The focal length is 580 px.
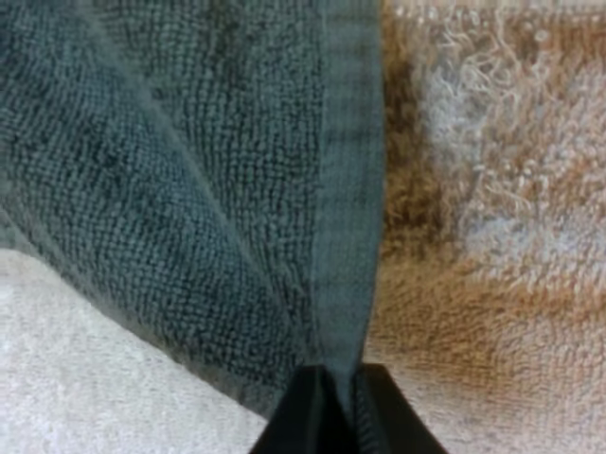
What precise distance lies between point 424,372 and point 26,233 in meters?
0.12

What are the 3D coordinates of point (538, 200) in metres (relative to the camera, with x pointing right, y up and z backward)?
(0.059, 0.009, -0.150)

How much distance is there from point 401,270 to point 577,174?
0.05m

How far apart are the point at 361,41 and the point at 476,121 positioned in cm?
3.8

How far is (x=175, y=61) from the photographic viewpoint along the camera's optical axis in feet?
0.45

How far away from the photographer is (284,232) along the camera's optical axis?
0.447 ft

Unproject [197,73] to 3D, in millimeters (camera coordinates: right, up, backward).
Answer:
(-26, 38, -135)

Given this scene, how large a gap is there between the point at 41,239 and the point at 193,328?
0.152 ft

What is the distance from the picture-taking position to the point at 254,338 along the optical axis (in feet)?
0.47

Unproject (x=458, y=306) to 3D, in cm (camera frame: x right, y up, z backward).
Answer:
(4.2, -2.0, -16.2)

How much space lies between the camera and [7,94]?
145mm

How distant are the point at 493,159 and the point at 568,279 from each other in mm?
38

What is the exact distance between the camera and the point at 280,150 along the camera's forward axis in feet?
0.45

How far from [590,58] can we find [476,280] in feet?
0.20

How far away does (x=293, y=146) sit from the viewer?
0.445ft

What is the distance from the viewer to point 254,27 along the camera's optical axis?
0.13m

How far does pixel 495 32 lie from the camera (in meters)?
0.14

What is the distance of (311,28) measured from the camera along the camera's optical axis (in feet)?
0.42
